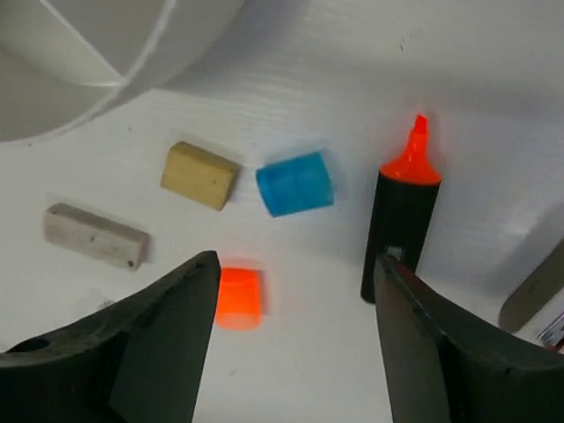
Question: Seen from the camera, which is farther off, the orange-tipped black marker at [402, 226] or the spot at [8, 289]?
A. the orange-tipped black marker at [402, 226]
B. the spot at [8, 289]
Answer: B

Question: Depth check: which is nearer the camera, the spot at [221, 200] or the spot at [168, 362]?
A. the spot at [168, 362]
B. the spot at [221, 200]
Answer: A

Question: Tell me how far into the scene the spot at [288, 306] sits, measured from the camera.
A. 2.5 cm
B. 11.9 cm
C. 26.1 cm
D. 5.4 cm
Answer: C

Question: Distance from the orange-tipped black marker at [402, 226] to the spot at [168, 362]?
A. 13.6 cm
B. 28.3 cm
Answer: A

Question: Quick sanity check: the spot at [171, 336] more than 20 cm out from the camera?
A. No
B. Yes
Answer: A

Question: Tell me how far it is between the spot at [221, 200] and the spot at [288, 306].
A. 2.3 cm
B. 4.2 cm
C. 7.6 cm
Answer: C

Question: Tell me if the spot at [184, 145] is nearer to the camera than 40 cm.
A. No
B. Yes
Answer: B

Question: Please determine how far apart the spot at [184, 145] and the spot at [171, 336] are.
A. 7.9 cm
B. 23.2 cm
C. 13.5 cm
Answer: C

